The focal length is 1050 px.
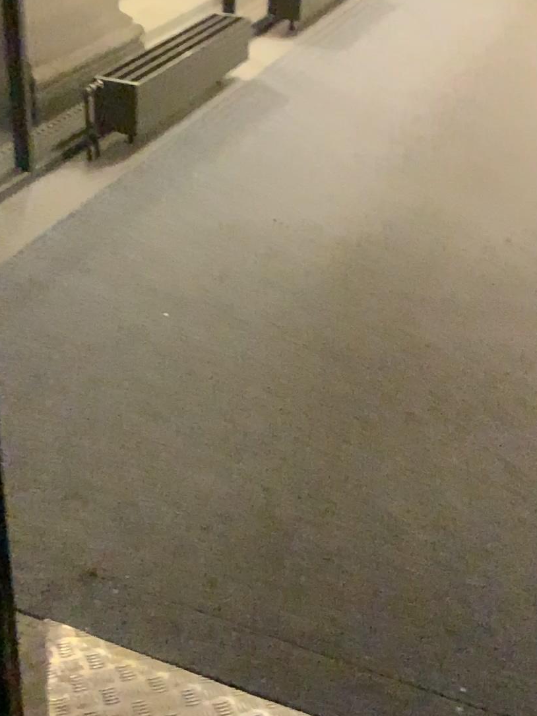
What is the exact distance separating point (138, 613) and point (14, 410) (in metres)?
0.74

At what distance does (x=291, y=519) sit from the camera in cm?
226

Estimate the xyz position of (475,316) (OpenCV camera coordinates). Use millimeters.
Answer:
(580, -120, 3005)

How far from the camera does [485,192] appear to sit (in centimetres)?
376

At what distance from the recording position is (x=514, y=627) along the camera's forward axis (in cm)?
203

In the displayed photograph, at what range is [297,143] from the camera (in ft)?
13.5

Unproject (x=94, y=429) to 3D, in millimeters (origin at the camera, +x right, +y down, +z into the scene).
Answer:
(-411, 170, 2488)

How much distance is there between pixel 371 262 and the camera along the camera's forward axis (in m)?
3.27

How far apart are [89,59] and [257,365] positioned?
228cm

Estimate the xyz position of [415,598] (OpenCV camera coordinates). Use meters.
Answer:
(0.28, 0.45, 2.08)

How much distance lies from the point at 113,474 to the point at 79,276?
0.93 metres

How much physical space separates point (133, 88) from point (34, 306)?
149 centimetres

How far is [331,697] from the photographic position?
1.86 meters

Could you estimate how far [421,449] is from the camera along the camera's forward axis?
2479mm

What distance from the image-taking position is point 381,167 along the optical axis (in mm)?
3922

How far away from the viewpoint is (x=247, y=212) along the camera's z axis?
3557mm
